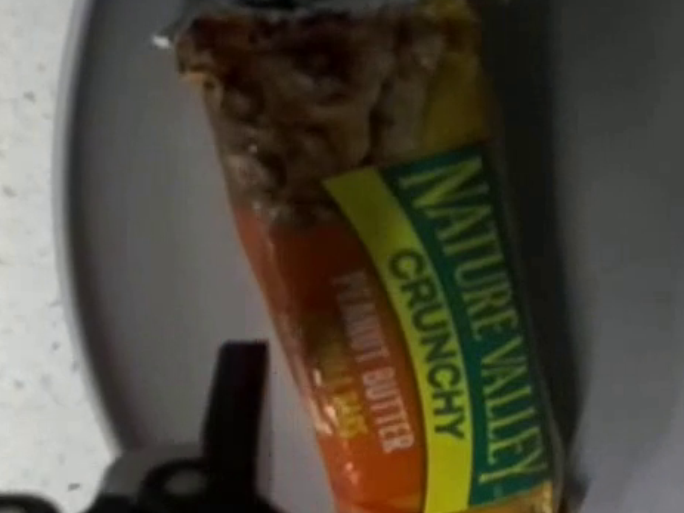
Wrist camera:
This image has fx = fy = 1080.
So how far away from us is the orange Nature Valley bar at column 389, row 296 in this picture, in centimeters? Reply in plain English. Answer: It's roughly 16.7 cm from the lens.
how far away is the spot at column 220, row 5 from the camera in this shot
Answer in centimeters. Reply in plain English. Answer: Looks like 15.3 cm.
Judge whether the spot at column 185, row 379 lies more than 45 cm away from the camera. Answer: No
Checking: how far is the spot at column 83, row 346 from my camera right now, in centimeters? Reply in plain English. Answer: Approximately 18.0 cm.
